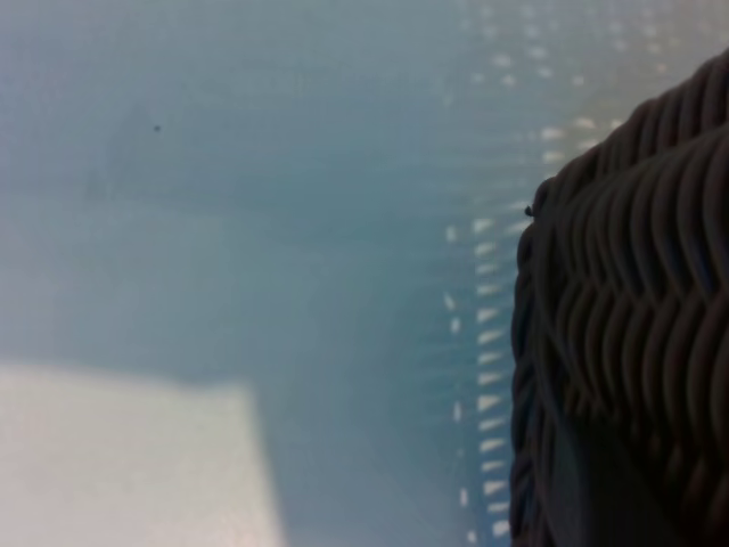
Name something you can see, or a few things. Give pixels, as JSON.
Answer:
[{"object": "bench", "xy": [627, 274]}]

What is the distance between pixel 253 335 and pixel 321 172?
5.2 cm

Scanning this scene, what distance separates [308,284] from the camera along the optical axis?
0.174 m

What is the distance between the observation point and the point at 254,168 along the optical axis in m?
0.173

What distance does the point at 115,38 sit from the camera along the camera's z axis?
0.560 ft

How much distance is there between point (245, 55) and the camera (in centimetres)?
17.5

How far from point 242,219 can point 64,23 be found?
0.075 m

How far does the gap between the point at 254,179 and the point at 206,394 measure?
0.210 feet

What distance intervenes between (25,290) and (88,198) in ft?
0.100

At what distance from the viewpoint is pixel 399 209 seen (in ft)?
0.581

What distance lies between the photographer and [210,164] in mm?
173

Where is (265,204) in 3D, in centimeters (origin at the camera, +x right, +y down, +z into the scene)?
(-3.1, -1.6, 17.3)

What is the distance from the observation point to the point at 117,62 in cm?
17.1

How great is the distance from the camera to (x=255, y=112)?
174 mm

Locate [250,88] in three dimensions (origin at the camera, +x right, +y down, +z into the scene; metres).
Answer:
(-0.036, -0.050, 0.175)
